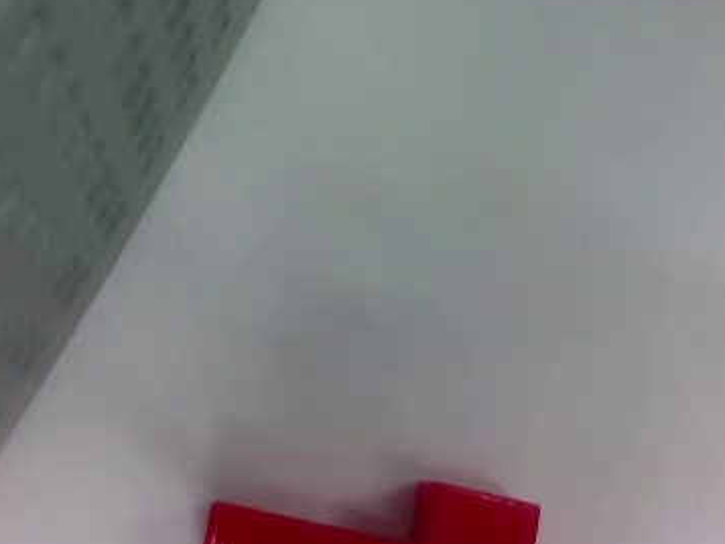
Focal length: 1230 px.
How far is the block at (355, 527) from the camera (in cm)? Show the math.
Actual span ≈ 4.7 cm
Edge pixels: (206, 527), (537, 527)
Span in pixels = 537 - 206 = 331 px
Distance from the camera = focal length · actual span / span in pixels = 1230 · 4.7 / 331 = 17.5 cm
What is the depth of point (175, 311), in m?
0.199
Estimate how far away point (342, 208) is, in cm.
20.3
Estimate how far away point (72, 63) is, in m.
0.113
